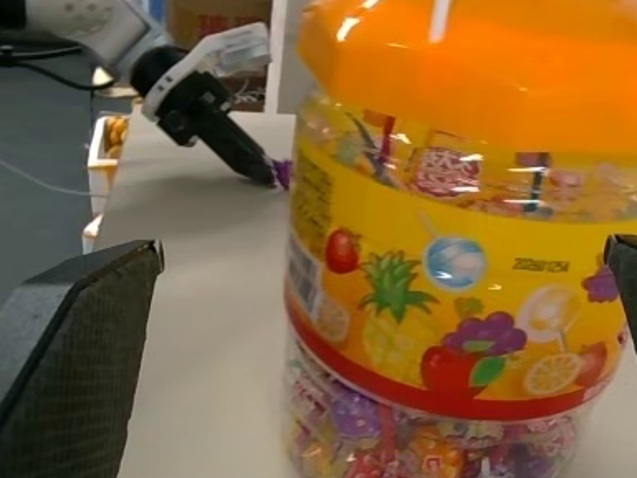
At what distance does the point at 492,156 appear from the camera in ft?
0.595

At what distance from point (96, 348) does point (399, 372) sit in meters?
0.147

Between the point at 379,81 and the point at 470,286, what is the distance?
6.6cm

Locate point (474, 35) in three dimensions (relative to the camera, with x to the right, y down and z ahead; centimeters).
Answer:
(4.3, -5.6, 17.3)

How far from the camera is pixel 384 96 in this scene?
186 mm

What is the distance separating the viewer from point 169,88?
1.647 ft

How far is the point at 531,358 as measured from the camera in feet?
0.666

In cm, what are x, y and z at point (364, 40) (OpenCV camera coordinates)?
(1.3, -5.8, 18.7)

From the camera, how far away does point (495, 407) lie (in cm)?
21.3

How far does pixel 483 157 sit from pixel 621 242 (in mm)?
87

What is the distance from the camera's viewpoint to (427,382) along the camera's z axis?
0.210 meters

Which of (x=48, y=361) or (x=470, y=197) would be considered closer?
(x=48, y=361)

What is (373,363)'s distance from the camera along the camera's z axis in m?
0.216

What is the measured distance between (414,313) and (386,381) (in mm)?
30

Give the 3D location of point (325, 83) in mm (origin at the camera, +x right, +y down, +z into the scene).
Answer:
(2, -49, 205)

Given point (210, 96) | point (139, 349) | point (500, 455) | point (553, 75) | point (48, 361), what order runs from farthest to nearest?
point (210, 96)
point (500, 455)
point (553, 75)
point (139, 349)
point (48, 361)

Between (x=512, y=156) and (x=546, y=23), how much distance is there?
0.038 meters

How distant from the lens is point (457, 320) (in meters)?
0.197

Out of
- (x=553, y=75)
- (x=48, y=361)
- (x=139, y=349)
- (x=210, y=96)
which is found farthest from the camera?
(x=210, y=96)

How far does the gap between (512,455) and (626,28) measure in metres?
0.150

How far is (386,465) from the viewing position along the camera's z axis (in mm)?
242

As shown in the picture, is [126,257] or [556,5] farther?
[556,5]

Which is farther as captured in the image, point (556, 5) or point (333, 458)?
point (333, 458)
